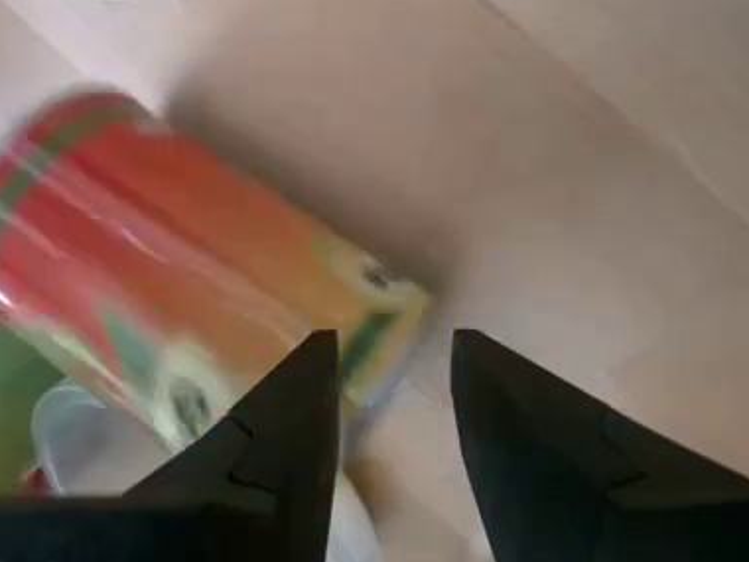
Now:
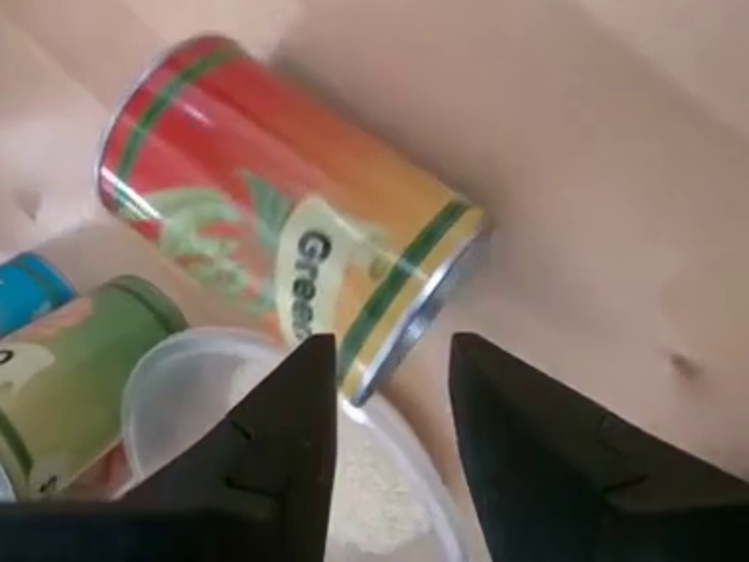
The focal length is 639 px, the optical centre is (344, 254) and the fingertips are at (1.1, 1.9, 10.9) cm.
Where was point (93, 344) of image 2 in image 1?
out of view
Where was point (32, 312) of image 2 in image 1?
out of view
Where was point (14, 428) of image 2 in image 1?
out of view
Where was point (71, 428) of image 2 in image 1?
out of view
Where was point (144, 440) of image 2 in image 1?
[64, 470]
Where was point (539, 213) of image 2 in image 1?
[482, 286]
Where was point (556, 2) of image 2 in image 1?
[503, 29]
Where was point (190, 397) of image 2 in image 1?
[103, 450]
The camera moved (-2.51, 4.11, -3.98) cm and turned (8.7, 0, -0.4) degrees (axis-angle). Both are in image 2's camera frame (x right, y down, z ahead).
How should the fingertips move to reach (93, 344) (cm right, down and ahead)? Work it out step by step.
Same point in image 1: out of view, so can't triangulate
Depth by eye ≈ 26.9 cm
Right of the camera = (x − centre x) × depth ÷ focal length = (93 − 344) × 26.9 ÷ 639 = -10.6 cm
Down from the camera = (y − centre y) × depth ÷ focal length = (344 − 254) × 26.9 ÷ 639 = 3.8 cm
From the fingertips = (right, down, depth) − fingertips = (-10.6, 3.8, 26.9) − (1.1, 1.9, 10.9) = (-11.7, 1.9, 16.0) cm
Would the fingertips close on that exact spot? no
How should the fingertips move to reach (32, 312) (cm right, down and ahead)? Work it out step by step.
Same point in image 1: out of view, so can't triangulate
Depth by eye ≈ 32.0 cm
Right of the camera = (x − centre x) × depth ÷ focal length = (32 − 344) × 32.0 ÷ 639 = -15.6 cm
Down from the camera = (y − centre y) × depth ÷ focal length = (312 − 254) × 32.0 ÷ 639 = 2.9 cm
From the fingertips = (right, down, depth) − fingertips = (-15.6, 2.9, 32.0) − (1.1, 1.9, 10.9) = (-16.7, 1.0, 21.1) cm
Would the fingertips close on that exact spot? no
